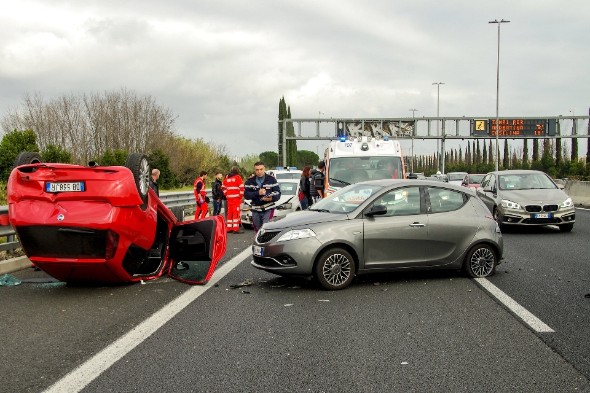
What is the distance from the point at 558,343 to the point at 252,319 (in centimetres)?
288

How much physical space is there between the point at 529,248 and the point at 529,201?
2.97 metres

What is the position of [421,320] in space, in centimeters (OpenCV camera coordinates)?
(128, 126, 576)

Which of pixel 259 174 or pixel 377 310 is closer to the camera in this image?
pixel 377 310

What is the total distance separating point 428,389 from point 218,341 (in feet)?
6.46

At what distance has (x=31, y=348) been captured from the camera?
487 cm

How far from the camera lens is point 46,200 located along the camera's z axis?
6383mm

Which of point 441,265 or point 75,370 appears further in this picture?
point 441,265

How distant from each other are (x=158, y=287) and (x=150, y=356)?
3.08m

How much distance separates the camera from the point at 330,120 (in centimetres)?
5059

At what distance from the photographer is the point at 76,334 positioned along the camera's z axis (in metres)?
5.28

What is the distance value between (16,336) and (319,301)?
3.21m

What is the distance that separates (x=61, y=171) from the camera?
639 cm

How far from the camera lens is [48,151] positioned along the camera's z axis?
26.3 m

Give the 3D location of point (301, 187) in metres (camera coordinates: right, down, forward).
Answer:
(0.17, -0.24, 15.37)

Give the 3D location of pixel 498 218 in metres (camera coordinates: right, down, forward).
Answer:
(5.25, 0.56, 14.66)

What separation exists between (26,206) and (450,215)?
18.0ft

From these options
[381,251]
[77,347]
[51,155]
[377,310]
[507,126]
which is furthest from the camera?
[507,126]

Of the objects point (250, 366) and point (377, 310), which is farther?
point (377, 310)

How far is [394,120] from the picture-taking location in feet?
167

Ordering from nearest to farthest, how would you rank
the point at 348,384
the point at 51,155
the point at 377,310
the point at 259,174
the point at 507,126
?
the point at 348,384 < the point at 377,310 < the point at 259,174 < the point at 51,155 < the point at 507,126

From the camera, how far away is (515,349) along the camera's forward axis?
4746 mm

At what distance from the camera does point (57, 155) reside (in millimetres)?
26156
